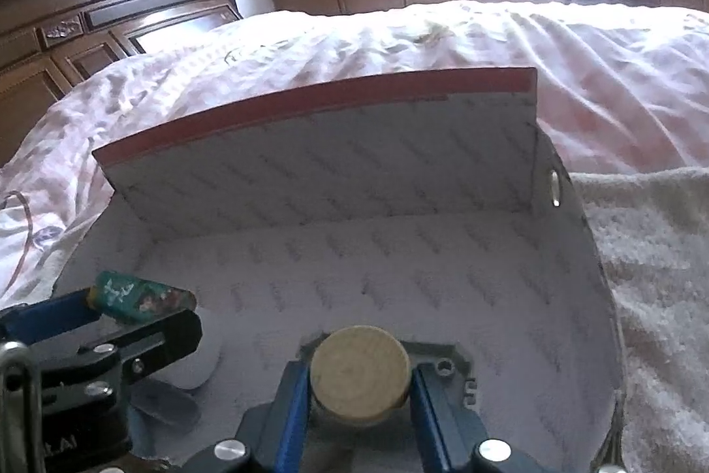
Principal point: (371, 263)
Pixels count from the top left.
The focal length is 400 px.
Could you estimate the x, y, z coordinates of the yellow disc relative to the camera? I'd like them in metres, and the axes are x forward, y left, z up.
(0.118, -0.001, -0.029)
